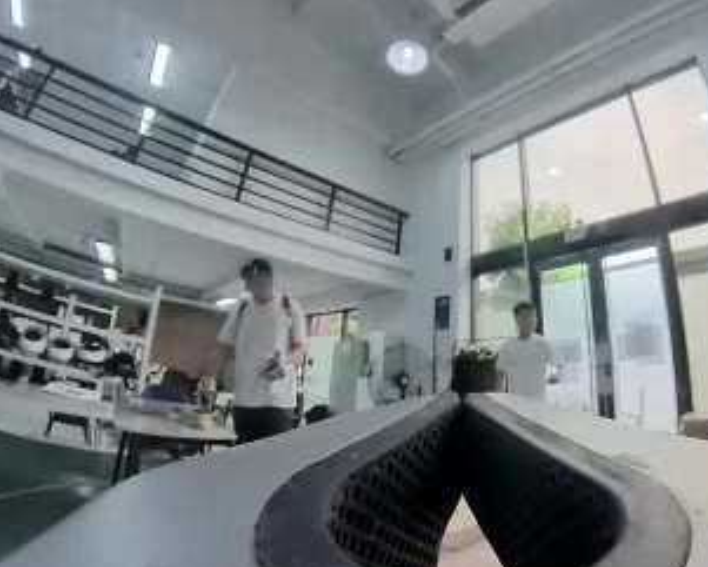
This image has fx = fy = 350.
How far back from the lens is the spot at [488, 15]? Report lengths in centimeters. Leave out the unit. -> 317.0
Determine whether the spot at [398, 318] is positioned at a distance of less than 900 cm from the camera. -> Yep
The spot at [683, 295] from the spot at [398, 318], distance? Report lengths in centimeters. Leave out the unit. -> 372.7
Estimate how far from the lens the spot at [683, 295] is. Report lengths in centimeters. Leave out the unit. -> 240.3
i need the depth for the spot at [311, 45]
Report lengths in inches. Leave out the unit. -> 189.1
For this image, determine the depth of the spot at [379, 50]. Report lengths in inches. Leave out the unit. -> 190.5
